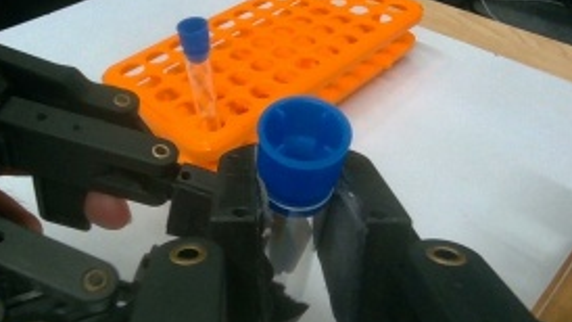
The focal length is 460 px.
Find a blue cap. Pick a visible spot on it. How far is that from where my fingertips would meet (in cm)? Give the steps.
Where the fingertips would meet: at (281, 186), depth ≈ 11.2 cm
Blue cap: at (303, 124), depth ≈ 7.3 cm
Ahead = object depth − fingertip depth = 7.3 − 11.2 = -3.9 cm
Right of the fingertips ≈ 0.0 cm
Down from the fingertips ≈ -1.2 cm
Distance = √(ahead² + right² + down²) = √((-3.9)² + 0.0² + (-1.2)²) = 4.1 cm
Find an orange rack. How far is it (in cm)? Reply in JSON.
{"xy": [310, 40], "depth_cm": 34.8}
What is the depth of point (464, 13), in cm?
49.5
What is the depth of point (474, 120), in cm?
33.9
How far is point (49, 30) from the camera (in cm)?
48.6
